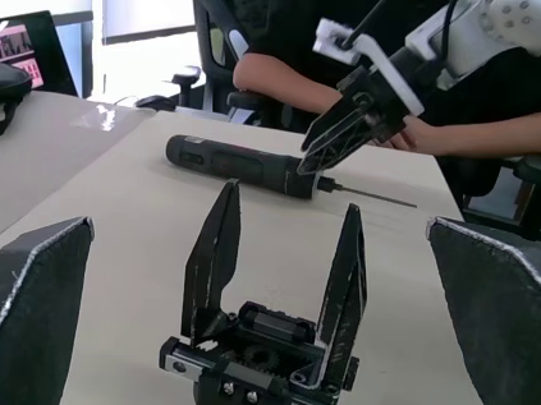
### Which is nearer to us in this shot, pixel <100, 133> or pixel <454, 59>?
Pixel <454, 59>.

### dist pixel <23, 280> to pixel <100, 133>?
58.9 centimetres.

### Find the distance between pixel <50, 194> and pixel <260, 106>.
67.6 centimetres.

